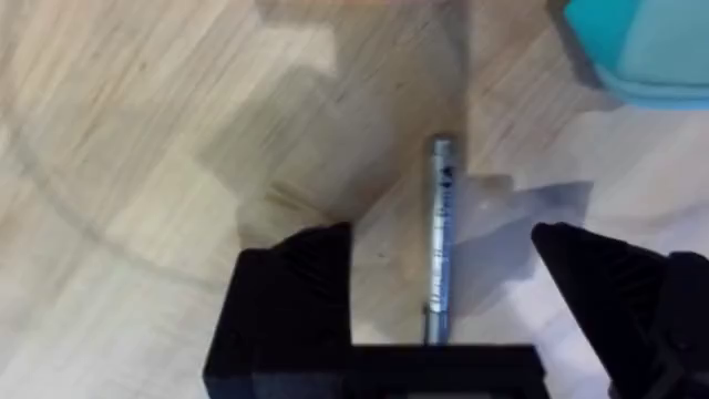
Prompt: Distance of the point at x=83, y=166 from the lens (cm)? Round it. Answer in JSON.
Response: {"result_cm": 18}

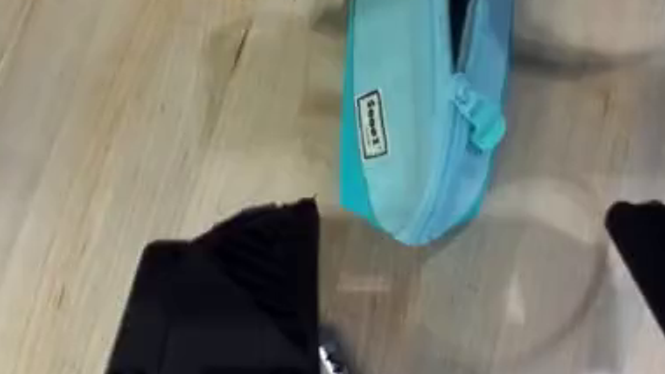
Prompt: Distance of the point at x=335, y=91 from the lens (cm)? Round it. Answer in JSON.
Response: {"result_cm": 37}

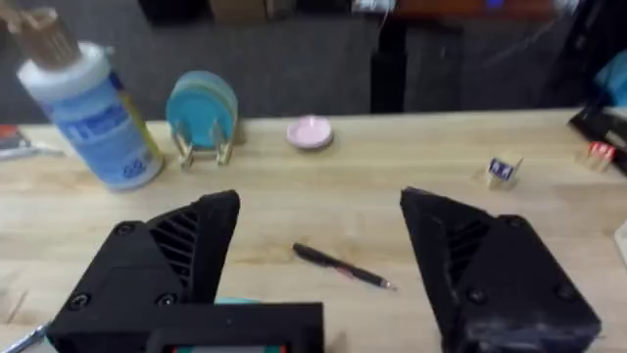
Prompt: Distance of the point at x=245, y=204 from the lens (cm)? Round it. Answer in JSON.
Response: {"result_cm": 56}

